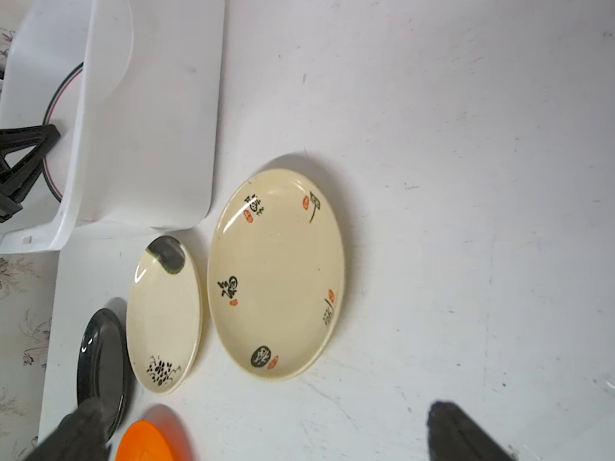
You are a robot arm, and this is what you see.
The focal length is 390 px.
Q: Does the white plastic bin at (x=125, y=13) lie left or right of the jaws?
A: Left
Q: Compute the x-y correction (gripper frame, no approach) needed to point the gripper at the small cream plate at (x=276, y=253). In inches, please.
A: 0.6 inches right, then 3.8 inches down
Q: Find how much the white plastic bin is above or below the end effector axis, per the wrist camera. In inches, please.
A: 2.7 inches up
